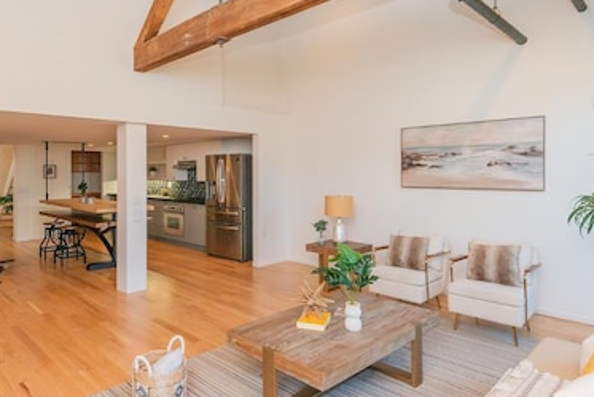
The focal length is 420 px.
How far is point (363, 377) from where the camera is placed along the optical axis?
10.9 feet

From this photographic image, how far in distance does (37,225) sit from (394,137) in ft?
25.1

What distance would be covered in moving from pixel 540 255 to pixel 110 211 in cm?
561

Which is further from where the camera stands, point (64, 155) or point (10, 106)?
point (64, 155)

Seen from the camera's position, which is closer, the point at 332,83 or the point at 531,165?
the point at 531,165

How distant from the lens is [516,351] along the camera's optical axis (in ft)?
12.8

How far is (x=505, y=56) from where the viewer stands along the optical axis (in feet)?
16.6

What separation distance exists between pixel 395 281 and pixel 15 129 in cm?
547

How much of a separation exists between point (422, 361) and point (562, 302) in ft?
7.47

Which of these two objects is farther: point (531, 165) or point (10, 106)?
point (531, 165)

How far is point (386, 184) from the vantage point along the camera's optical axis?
6.03 m

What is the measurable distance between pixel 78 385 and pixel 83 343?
75cm

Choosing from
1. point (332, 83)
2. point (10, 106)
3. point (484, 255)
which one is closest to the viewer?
point (10, 106)

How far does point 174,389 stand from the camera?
8.49 ft

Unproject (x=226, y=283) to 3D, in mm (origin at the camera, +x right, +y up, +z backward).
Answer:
(-1012, -1153, -5783)

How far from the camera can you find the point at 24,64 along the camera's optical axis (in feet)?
12.7

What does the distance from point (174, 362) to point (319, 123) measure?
482 cm

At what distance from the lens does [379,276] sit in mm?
4879

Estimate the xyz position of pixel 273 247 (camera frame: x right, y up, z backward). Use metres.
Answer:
(-0.46, -0.81, -7.10)

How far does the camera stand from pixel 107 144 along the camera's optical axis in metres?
8.61

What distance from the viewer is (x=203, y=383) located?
10.1ft

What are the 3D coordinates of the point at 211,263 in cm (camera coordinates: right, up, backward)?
(-148, -107, -692)

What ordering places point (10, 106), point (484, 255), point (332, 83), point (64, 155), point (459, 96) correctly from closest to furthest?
point (10, 106)
point (484, 255)
point (459, 96)
point (332, 83)
point (64, 155)
